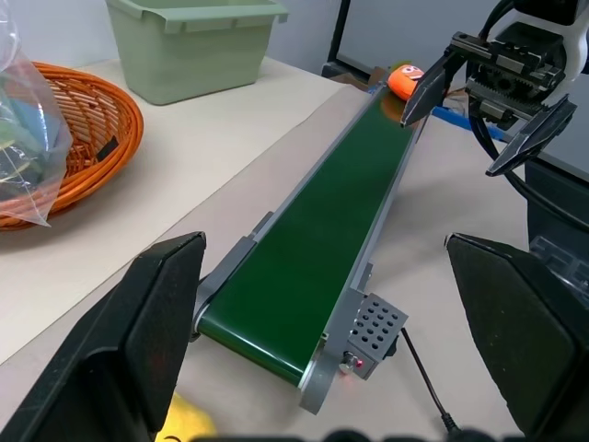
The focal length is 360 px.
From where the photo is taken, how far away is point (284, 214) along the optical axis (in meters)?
0.329

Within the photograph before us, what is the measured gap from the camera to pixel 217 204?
1.393 ft

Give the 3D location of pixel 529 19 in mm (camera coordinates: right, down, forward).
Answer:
(151, -131, 231)

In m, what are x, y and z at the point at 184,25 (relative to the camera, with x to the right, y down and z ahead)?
(-0.152, -0.273, 0.498)

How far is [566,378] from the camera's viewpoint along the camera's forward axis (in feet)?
0.199

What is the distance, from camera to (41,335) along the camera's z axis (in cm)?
27.3

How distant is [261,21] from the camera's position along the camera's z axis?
2.023 ft

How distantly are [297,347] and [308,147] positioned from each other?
38.5cm

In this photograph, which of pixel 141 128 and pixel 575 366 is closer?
pixel 575 366

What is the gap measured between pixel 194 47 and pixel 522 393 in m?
0.593

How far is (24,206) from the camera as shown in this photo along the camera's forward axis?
0.286 meters

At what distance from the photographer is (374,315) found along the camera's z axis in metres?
0.306

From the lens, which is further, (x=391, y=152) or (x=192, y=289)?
(x=391, y=152)

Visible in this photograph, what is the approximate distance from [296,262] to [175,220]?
169 mm

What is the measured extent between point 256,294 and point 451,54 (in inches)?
8.50

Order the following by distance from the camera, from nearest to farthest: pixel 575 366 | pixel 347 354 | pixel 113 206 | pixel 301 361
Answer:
pixel 575 366 < pixel 301 361 < pixel 347 354 < pixel 113 206

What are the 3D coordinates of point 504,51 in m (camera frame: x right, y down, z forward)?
(0.134, -0.109, 0.229)

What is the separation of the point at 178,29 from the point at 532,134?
1.526 ft

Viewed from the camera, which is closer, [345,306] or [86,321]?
[86,321]

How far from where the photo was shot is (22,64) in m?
0.321

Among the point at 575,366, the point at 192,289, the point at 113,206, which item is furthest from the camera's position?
the point at 113,206

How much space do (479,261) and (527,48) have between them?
0.681 feet

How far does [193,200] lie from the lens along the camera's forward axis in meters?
0.422
